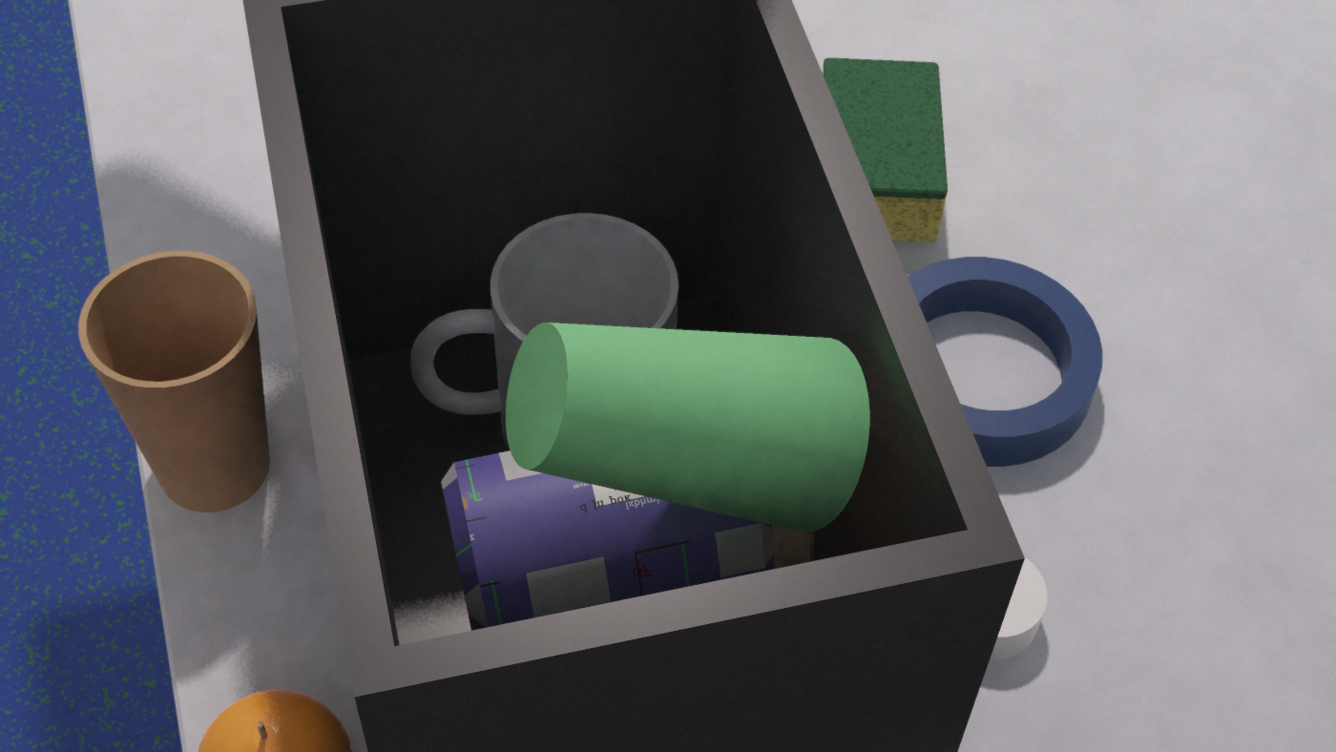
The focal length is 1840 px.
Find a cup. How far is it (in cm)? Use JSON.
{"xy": [694, 418], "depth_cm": 58.8}
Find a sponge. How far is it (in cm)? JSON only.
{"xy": [895, 137], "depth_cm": 90.2}
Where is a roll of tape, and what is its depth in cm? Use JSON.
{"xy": [1043, 318], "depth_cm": 86.8}
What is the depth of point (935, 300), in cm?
87.1
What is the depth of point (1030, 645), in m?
0.780
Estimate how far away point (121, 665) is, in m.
1.428
